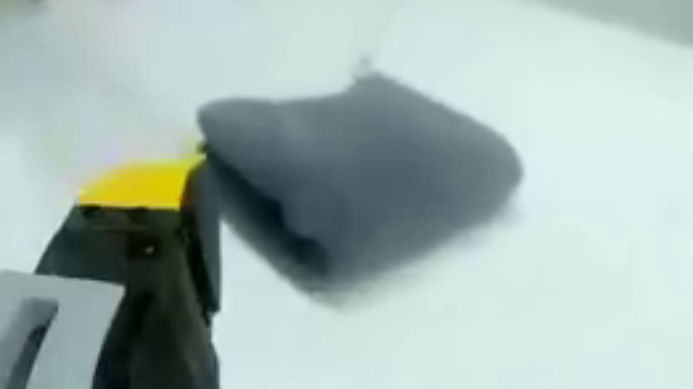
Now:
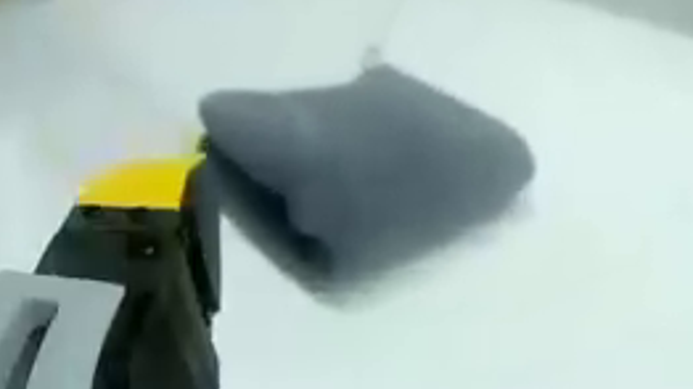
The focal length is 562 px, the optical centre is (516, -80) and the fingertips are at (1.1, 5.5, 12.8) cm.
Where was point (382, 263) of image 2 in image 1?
[377, 265]
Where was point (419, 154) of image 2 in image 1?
[410, 160]
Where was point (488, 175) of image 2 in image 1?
[476, 180]
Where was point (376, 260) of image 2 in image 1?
[372, 262]
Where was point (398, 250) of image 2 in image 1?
[391, 252]
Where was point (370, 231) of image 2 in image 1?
[365, 234]
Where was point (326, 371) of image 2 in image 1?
[324, 369]
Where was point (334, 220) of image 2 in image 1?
[330, 223]
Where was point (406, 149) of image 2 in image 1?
[397, 155]
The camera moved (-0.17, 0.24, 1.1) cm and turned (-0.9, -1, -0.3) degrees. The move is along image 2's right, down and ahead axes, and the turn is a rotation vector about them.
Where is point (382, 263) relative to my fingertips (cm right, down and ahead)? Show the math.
Match in image 1: (377, 265)
Lens distortion: too large to triangulate
Estimated depth ~ 28.2 cm
Right of the camera ~ -8.0 cm
Down from the camera ~ 20.4 cm
Offset = (right, down, depth) - fingertips = (-8.0, 20.4, 28.2) - (1.1, 5.5, 12.8) = (-9.1, 14.9, 15.4) cm
If I closed now, would that point be between the fingertips? no
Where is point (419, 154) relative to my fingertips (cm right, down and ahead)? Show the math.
Match in image 1: (410, 160)
Lens distortion: too large to triangulate
Estimated depth ~ 33.3 cm
Right of the camera ~ -6.2 cm
Down from the camera ~ 15.0 cm
Offset = (right, down, depth) - fingertips = (-6.2, 15.0, 33.3) - (1.1, 5.5, 12.8) = (-7.3, 9.5, 20.5) cm
If I closed now, would that point be between the fingertips? no
